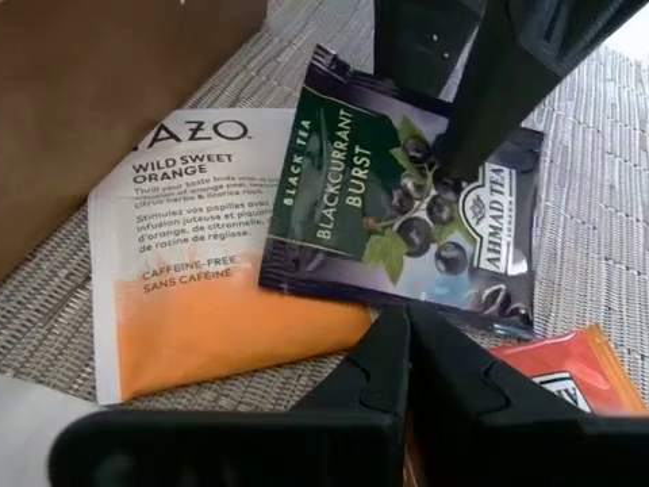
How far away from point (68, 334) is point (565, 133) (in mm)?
175

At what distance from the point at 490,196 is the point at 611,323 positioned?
5.2 centimetres

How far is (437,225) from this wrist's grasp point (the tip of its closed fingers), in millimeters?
29

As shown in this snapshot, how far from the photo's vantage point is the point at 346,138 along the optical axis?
4.51 inches

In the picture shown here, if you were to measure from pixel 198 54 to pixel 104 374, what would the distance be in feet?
0.294

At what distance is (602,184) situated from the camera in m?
0.154

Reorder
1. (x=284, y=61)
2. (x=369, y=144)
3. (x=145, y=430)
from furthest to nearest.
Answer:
(x=284, y=61) > (x=369, y=144) > (x=145, y=430)

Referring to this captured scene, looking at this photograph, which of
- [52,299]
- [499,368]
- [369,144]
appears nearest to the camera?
[499,368]

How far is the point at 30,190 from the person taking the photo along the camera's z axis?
0.092m

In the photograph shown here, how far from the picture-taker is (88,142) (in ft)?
0.333

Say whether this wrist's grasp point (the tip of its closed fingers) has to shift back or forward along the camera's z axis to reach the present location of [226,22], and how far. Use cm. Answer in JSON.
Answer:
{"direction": "forward", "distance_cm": 3.1}

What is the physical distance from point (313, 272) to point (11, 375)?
6.2cm

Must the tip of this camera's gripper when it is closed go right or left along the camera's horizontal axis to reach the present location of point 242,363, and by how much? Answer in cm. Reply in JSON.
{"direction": "left", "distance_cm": 3.4}

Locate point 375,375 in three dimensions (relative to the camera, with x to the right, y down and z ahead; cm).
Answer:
(0.8, 2.1, 6.8)

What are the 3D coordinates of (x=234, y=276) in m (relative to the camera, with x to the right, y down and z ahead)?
(-0.021, 0.008, 0.104)

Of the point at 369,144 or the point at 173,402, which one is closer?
the point at 173,402

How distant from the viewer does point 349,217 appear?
110 mm

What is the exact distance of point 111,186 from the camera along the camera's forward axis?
111mm

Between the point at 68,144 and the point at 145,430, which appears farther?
the point at 68,144

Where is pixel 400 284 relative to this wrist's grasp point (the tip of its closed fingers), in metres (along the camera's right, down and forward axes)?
(0.002, -0.010, 0.001)

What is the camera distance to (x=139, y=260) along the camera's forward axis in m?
0.102

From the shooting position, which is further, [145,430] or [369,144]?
[369,144]

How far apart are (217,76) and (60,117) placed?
0.058m

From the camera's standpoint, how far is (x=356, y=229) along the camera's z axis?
0.360 feet

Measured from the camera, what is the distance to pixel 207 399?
0.294ft

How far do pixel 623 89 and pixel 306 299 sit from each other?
0.191 m

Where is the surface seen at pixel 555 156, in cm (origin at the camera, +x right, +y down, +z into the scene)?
(8.5, -3.2, 15.6)
